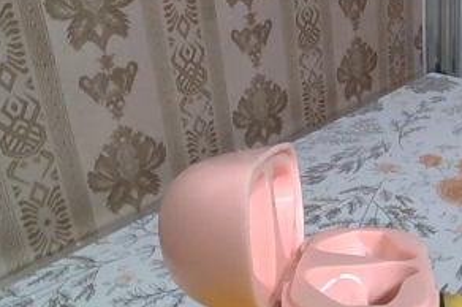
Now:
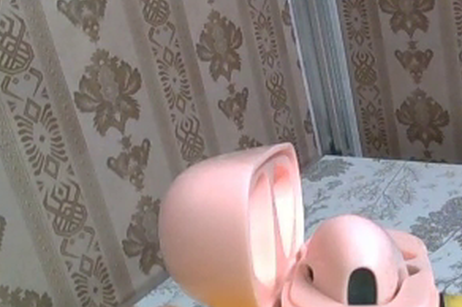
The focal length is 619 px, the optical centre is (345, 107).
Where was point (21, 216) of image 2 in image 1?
[151, 66]
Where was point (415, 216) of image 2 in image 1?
out of view
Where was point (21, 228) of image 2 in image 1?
[150, 78]
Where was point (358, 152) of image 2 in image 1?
out of view
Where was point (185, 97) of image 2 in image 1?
out of view
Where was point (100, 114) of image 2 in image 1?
out of view
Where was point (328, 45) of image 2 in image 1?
out of view
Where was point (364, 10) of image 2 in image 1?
out of view
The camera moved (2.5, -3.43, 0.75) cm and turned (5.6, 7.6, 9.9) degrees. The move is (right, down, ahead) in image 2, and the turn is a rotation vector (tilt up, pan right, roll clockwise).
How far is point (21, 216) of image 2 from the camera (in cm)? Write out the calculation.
In image 1: (151, 66)
Lens distortion: small
Without the rotation = (151, 66) rotated by (-5.6, -7.6, -9.9) degrees = (57, 169)
Shift in y = 169 - 216 = -47 px
Pixels from centre = 169 - 107 = 62 px
Depth = (focal length × move down - pixels from centre × move ahead) / shift = (619 × (-3.43) - 62 × 0.75) / (-47) = (-2123.17 - 46.5) / (-47) = -2169.67 / (-47) = 46.2 cm
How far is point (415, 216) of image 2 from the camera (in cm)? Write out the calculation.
In image 1: out of view, so can't triangulate
Depth by eye ≈ 55.6 cm
